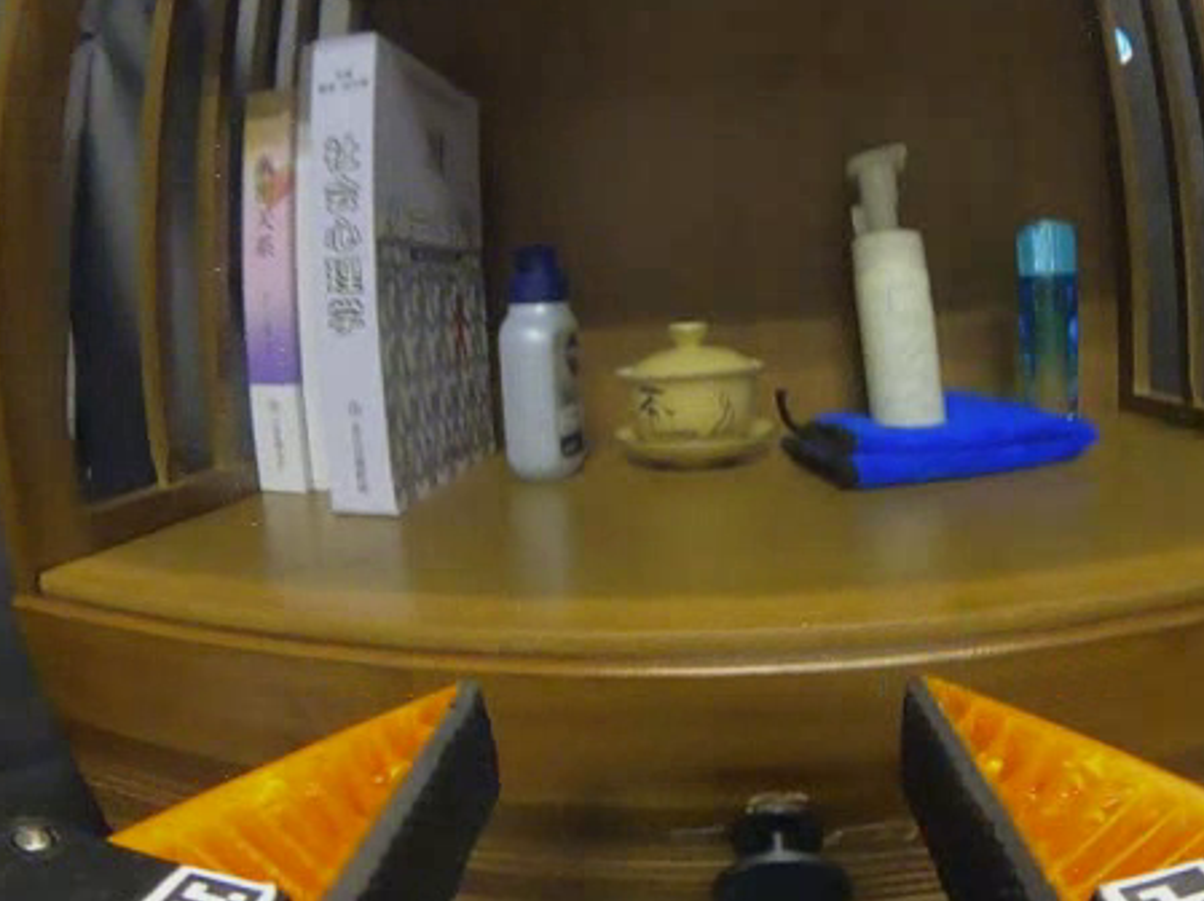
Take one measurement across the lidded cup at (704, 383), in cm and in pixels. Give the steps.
Actual size ≈ 6.8 cm
Opposite edges: (626, 383), (757, 383)
Apparent size = 757 − 626 = 131 px
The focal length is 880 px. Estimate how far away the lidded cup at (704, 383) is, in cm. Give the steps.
Depth = focal length × actual size / apparent size = 880 × 6.8 / 131 = 45.7 cm
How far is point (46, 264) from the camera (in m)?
0.267
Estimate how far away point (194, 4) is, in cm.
36.3
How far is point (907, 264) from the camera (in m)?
0.485
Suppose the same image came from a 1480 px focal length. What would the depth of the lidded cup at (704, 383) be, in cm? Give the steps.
Depth = focal length × actual size / apparent size = 1480 × 6.8 / 131 = 76.8 cm
